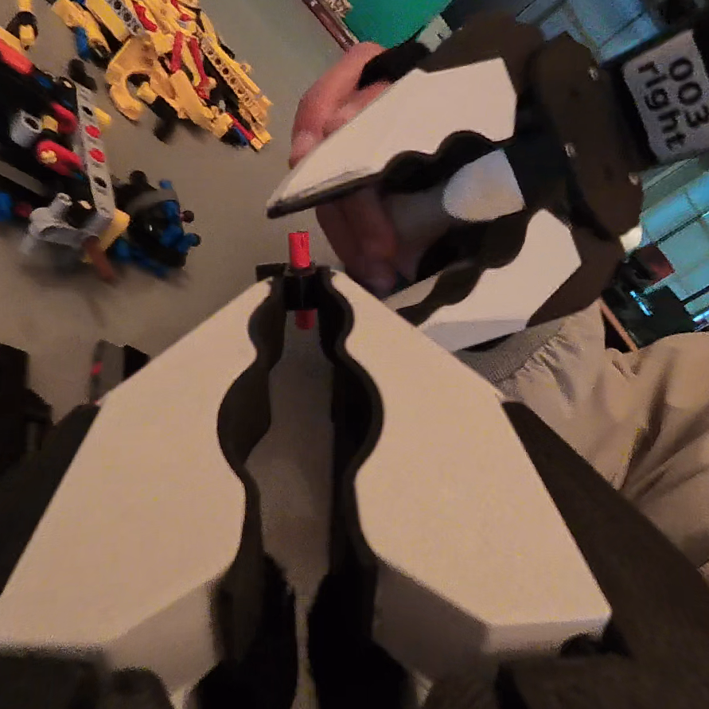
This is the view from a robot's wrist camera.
Checking: how far is the spot at (x=351, y=670) from my camera right now?
Answer:
~8.4 inches
I'd like the distance from the camera to the spot at (x=190, y=239).
Answer:
~10.3 inches
Tell me if the spot at (x=181, y=580) is farther away than the spot at (x=372, y=694).
Answer:
No
